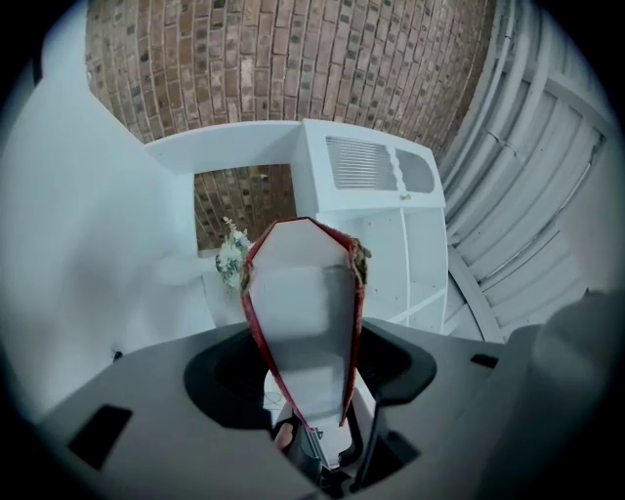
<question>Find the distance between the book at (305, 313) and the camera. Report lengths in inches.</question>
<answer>2.5</answer>
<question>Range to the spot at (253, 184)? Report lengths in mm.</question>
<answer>800</answer>
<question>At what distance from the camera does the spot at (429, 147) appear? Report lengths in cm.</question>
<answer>83.0</answer>
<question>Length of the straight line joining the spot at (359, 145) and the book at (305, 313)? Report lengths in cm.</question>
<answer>57.9</answer>
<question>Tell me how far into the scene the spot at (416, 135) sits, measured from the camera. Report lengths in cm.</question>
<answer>73.9</answer>
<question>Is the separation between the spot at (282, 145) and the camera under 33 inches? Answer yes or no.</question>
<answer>yes</answer>
